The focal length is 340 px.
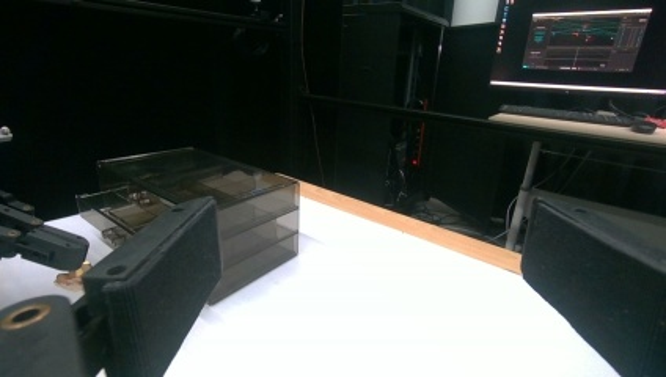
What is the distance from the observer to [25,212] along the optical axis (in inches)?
11.63

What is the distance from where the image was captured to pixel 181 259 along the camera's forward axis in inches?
2.67

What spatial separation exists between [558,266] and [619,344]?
0.020 meters

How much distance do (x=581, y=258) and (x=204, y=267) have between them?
0.288ft

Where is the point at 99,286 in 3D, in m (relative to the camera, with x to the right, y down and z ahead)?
(-0.037, 0.016, 0.054)

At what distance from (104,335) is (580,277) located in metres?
0.098

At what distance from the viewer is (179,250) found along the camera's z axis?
67mm

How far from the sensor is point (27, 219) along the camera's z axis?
286 mm

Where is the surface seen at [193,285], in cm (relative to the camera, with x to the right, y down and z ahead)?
(-3.0, 2.1, 7.3)

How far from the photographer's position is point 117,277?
5.3cm

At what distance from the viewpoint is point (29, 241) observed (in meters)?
0.265

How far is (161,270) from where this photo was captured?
6.1 cm

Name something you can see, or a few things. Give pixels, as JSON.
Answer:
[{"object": "drawer box", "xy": [256, 220]}]

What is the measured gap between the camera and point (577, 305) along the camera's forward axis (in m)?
0.081

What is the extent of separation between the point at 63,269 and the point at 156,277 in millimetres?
286
